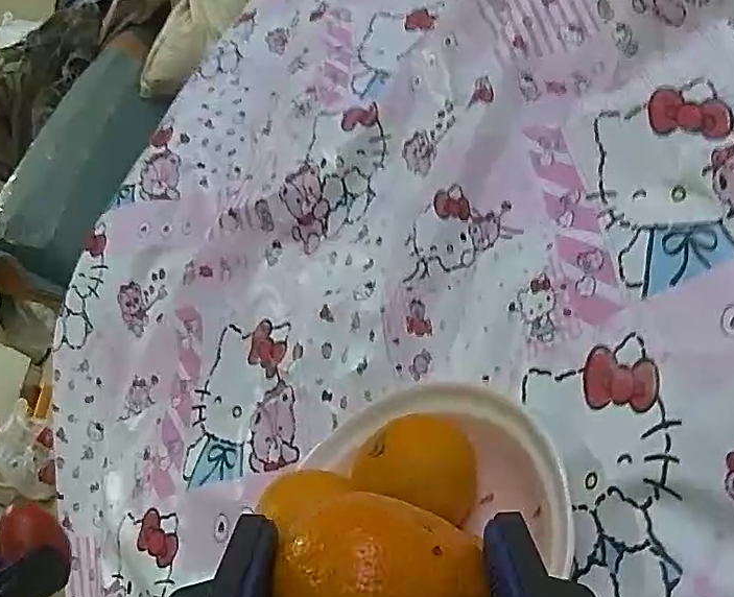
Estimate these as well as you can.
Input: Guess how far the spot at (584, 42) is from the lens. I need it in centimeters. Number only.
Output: 39.7
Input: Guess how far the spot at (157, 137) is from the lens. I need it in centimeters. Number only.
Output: 66.8
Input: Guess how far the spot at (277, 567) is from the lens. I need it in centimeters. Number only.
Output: 10.6
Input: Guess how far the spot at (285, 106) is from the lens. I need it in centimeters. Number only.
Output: 59.3
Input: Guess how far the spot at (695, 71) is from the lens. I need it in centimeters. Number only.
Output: 31.8
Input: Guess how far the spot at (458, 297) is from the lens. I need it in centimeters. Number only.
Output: 37.1
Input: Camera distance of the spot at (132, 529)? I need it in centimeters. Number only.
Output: 43.1
